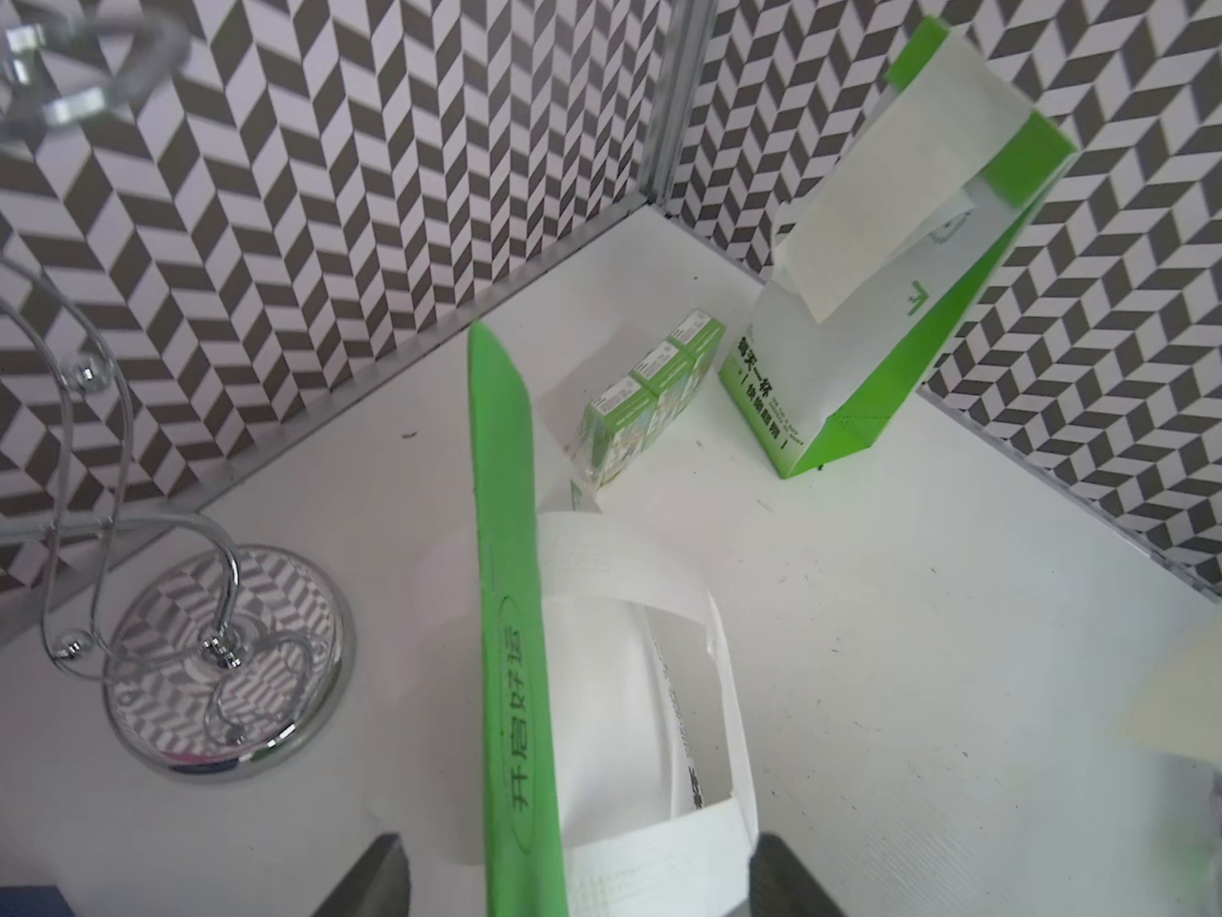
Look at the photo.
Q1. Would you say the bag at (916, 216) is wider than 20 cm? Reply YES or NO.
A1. NO

